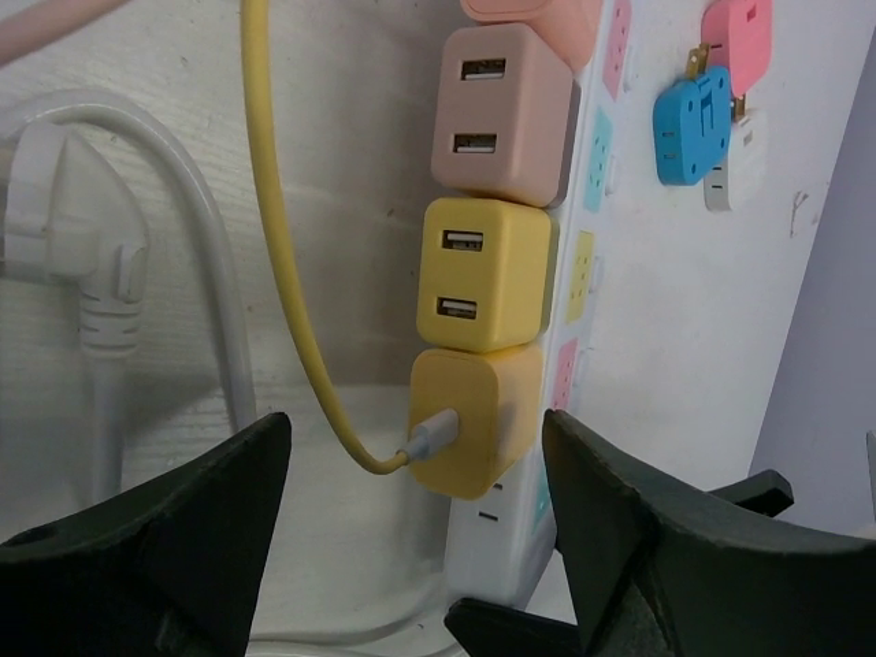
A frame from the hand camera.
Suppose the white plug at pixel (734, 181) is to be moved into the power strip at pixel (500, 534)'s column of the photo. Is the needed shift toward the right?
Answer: no
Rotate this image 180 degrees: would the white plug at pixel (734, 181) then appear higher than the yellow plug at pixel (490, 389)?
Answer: no
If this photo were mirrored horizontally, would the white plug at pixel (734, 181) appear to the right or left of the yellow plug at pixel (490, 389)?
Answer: left
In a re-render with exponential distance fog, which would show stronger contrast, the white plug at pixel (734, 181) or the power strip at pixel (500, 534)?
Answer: the power strip
